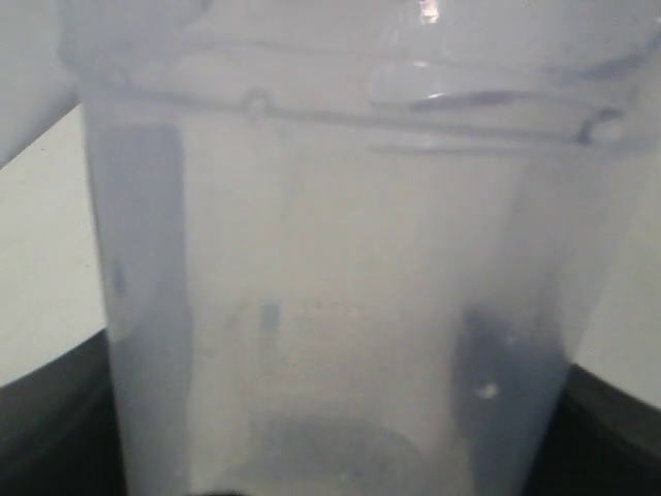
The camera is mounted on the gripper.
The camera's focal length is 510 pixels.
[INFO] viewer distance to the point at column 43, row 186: 36.2 cm.
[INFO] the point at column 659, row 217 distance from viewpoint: 39.3 cm.
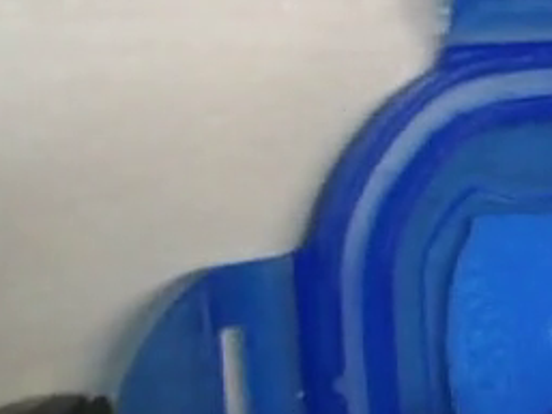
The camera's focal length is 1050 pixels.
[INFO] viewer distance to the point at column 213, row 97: 12.5 cm.
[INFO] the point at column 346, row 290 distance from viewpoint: 12.9 cm.
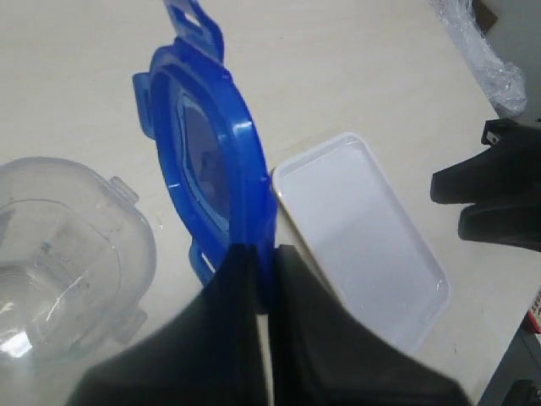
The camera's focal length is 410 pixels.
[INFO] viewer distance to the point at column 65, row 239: 33.0 cm.
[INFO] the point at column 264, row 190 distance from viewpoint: 11.7 cm.
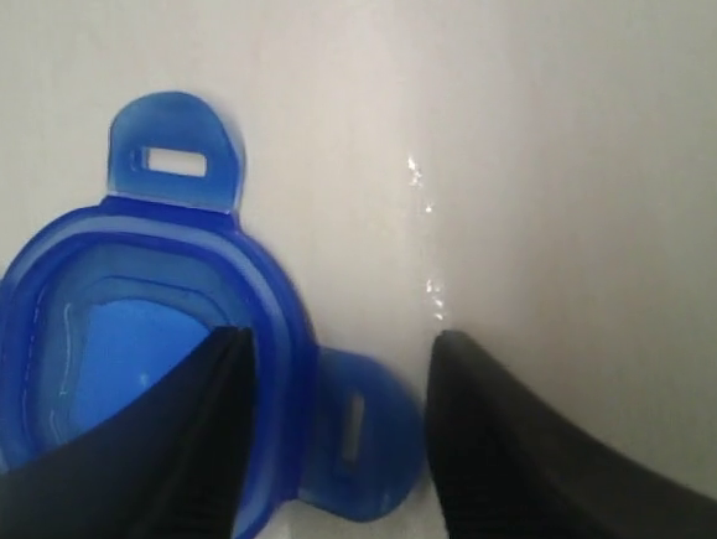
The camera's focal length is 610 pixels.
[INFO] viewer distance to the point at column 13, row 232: 15.3 cm.
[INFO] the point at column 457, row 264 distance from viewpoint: 12.2 cm.
